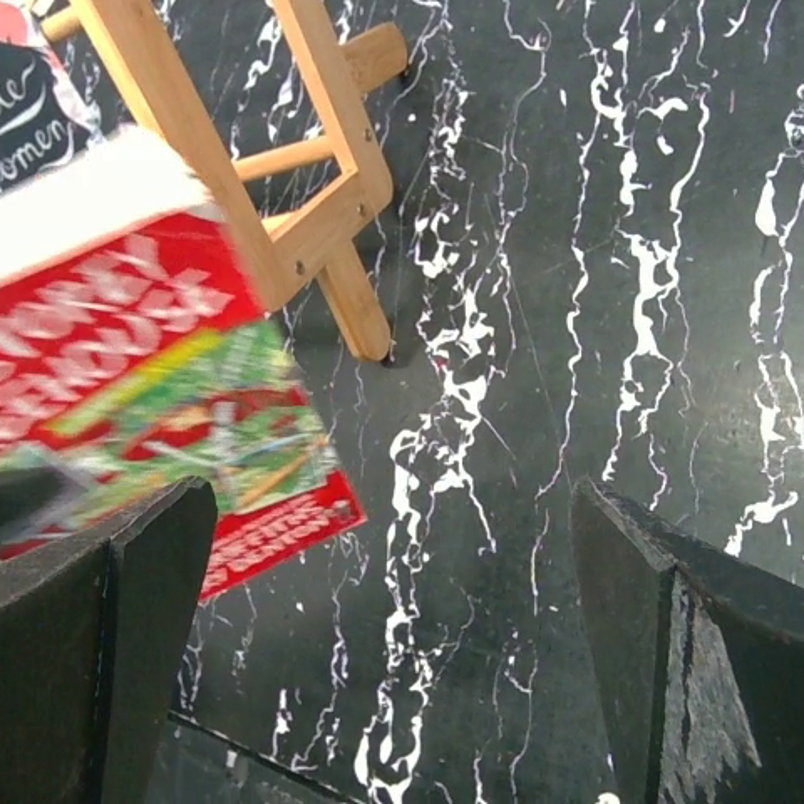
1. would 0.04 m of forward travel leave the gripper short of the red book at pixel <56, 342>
yes
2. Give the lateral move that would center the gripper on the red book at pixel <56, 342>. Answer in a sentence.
Measured sideways from the fingers, the position of the red book at pixel <56, 342> is 0.099 m to the left.
